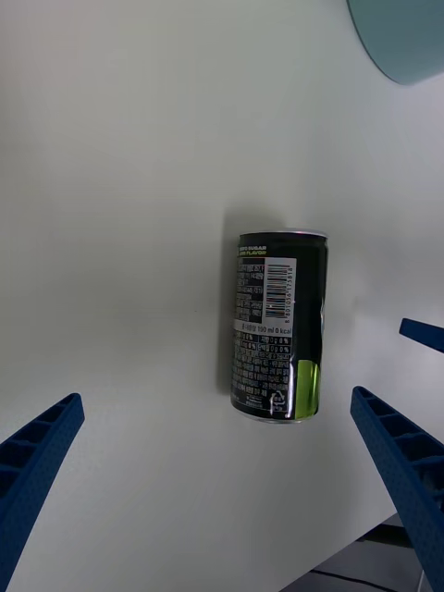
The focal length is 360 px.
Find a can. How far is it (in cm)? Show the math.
Location: (277, 327)
Edge pixels: (272, 422), (284, 230)
Size in pixels = sqrt((284 - 272)^2 + (422 - 230)^2) = 192 px
Actual size: about 10.3 cm
Distance from the camera = focal length * actual size / size in pixels = 360 * 10.3 / 192 = 19.3 cm
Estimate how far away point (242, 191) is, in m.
0.23
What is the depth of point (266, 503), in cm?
25.7
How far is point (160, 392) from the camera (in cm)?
20.8
